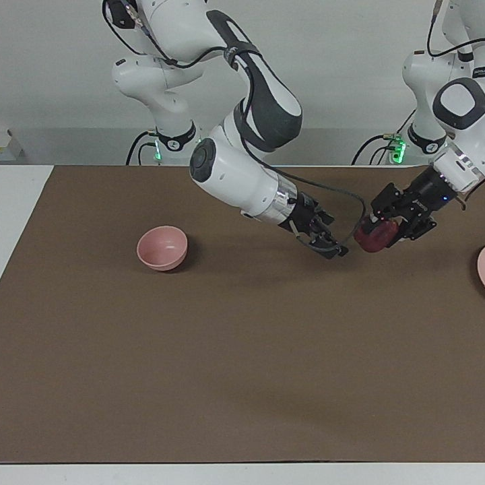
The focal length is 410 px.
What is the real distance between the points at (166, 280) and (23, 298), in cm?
32.9
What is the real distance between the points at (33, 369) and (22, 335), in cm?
9.3
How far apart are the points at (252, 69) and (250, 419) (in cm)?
64.1
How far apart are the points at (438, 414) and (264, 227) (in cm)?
60.0
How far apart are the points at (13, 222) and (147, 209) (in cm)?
35.0
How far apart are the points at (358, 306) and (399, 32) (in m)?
1.145
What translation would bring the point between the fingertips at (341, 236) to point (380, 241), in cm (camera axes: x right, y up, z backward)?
7.1, -1.0, 5.1
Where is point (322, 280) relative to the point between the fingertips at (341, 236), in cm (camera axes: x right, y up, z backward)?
-2.6, -10.5, -16.1
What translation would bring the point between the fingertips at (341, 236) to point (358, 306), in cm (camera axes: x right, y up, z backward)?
5.3, -16.3, -12.0
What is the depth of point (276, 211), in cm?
70.4
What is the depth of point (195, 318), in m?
0.945
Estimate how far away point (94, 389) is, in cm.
84.9
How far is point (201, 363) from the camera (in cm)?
88.6
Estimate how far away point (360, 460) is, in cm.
77.4
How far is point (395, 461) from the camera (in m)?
0.776
